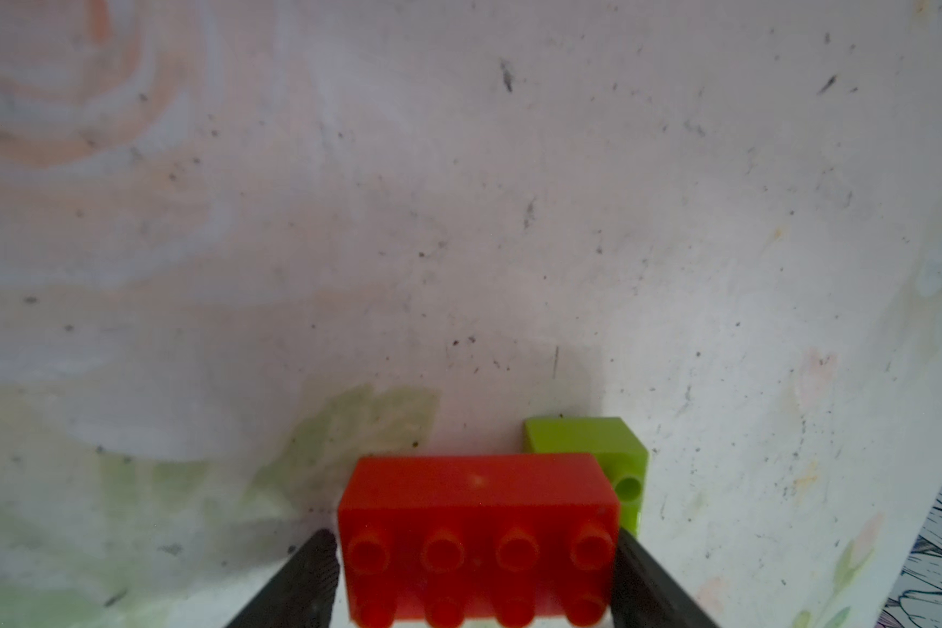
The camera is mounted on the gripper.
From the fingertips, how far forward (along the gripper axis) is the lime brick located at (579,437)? Approximately 2.5cm.
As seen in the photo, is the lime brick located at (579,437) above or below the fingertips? In the photo, the lime brick located at (579,437) is above the fingertips.
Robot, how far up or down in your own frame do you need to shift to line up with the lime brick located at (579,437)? 1.2cm up.
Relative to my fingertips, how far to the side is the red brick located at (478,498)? 0.1cm to the right, roughly.
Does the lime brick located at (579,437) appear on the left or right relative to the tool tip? Right, no doubt.
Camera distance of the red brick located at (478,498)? Around 8.4cm.
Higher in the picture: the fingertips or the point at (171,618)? The fingertips are higher in the picture.
